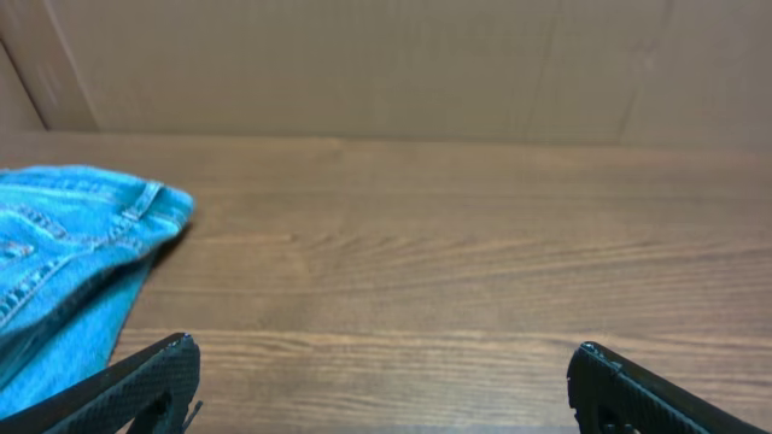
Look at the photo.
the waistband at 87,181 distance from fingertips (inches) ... 14.9
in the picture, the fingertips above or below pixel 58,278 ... below
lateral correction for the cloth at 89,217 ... left
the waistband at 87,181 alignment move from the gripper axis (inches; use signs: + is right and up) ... -10.7, -2.1
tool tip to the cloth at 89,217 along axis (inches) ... 8.8
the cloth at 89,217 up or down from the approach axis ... down
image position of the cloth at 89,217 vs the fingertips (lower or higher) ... higher
